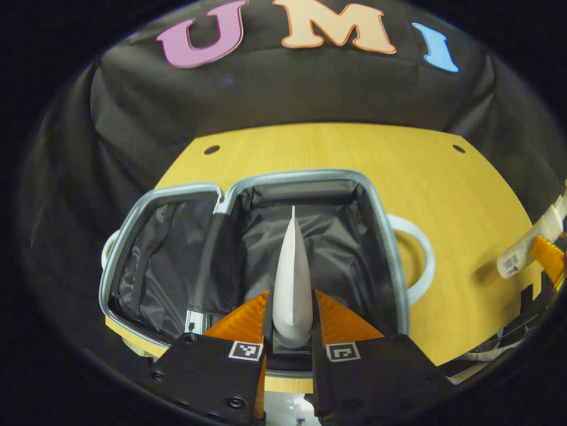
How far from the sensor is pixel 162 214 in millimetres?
337

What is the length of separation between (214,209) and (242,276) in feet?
0.446

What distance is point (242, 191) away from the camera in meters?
0.303

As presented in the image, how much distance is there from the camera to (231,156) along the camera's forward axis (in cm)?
51.4

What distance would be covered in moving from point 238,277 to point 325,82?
59.2 cm

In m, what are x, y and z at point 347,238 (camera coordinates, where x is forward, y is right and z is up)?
(0.271, 0.096, -0.044)

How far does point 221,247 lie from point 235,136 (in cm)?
50.6

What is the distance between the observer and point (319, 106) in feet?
1.629

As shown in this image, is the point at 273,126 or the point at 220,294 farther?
the point at 273,126

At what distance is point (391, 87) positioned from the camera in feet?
1.279

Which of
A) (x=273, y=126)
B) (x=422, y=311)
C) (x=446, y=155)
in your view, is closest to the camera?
(x=422, y=311)

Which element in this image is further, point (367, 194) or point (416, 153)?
point (416, 153)

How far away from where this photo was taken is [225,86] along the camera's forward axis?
1.420ft

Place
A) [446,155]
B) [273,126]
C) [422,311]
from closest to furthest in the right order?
[422,311], [446,155], [273,126]

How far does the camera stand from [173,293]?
0.222 m

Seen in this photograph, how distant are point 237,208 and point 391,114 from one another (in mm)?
601

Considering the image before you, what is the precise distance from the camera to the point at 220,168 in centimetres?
48.4

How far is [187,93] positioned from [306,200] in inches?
22.27

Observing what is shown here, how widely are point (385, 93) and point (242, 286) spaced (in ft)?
2.241

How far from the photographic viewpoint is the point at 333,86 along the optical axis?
1.400ft

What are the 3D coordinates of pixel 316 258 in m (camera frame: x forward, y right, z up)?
(0.260, 0.047, -0.074)

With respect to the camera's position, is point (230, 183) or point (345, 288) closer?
point (345, 288)

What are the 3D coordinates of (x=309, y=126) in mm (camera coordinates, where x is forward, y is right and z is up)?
(565, 83, 325)
